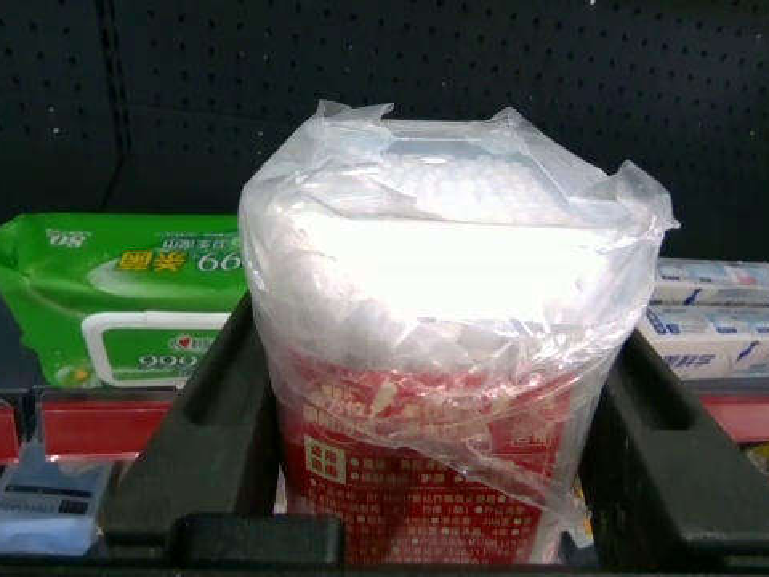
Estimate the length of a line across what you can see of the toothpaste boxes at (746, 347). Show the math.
True size ≈ 6.2 cm
Opposite edges: (746, 306), (746, 377)
Size in the image = 377 - 306 = 71 px
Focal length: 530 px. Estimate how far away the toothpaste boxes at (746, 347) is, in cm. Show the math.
Depth = focal length × true size / size in the image = 530 × 6.2 / 71 = 46.3 cm
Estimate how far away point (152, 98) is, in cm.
48.3
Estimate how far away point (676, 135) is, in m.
0.598
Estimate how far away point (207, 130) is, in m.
0.510
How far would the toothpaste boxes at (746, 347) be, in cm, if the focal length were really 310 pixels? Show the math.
Depth = focal length × true size / size in the image = 310 × 6.2 / 71 = 27.1 cm
